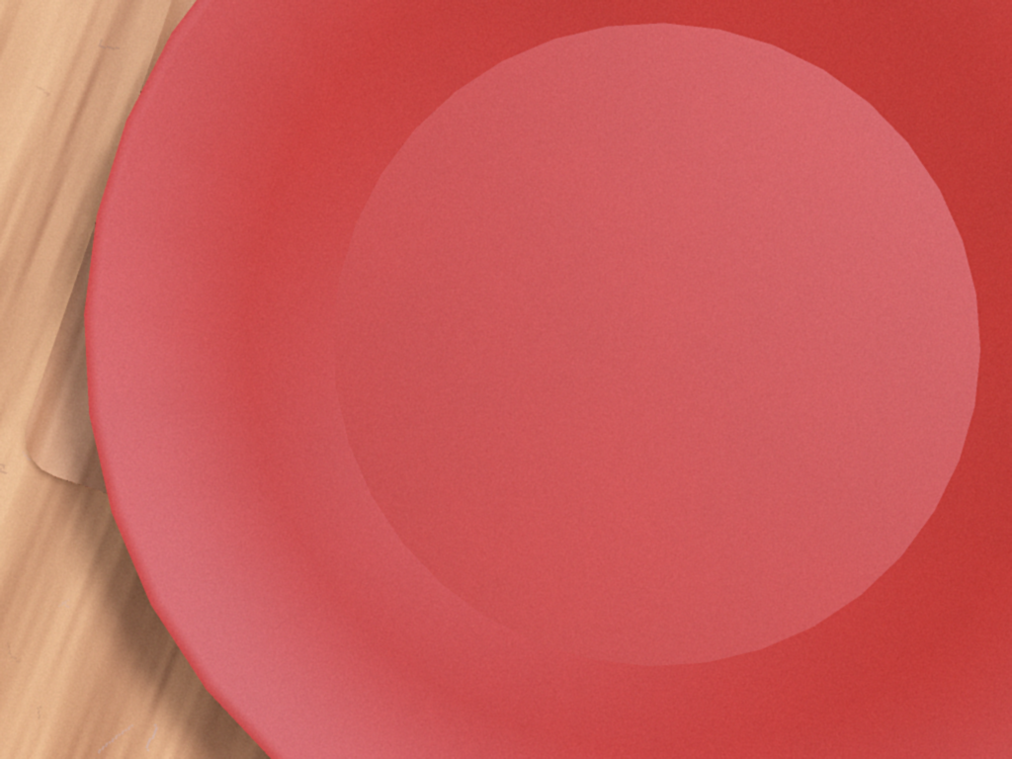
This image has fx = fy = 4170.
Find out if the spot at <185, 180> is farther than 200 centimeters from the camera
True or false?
False.

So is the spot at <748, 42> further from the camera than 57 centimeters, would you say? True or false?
True.

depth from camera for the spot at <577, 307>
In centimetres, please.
88.0 centimeters, roughly.

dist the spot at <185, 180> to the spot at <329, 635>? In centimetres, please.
~9.9 centimeters

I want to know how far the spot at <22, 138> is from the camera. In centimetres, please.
Maybe 88.9 centimeters.

